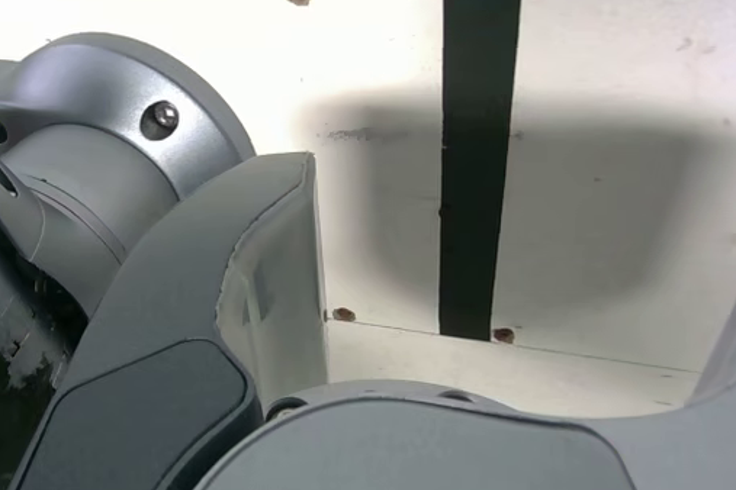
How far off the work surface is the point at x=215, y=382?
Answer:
12.3cm
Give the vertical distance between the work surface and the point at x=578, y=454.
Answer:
12.6cm
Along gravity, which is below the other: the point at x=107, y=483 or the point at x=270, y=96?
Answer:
The point at x=270, y=96
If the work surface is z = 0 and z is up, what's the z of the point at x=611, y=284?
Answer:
0.0cm
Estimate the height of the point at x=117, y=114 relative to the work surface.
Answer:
2.0cm
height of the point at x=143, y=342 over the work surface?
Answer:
11.9cm
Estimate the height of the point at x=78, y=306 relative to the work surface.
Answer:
7.8cm
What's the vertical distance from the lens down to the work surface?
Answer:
15.9cm
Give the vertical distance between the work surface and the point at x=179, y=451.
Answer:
13.2cm
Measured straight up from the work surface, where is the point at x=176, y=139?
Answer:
1.6cm
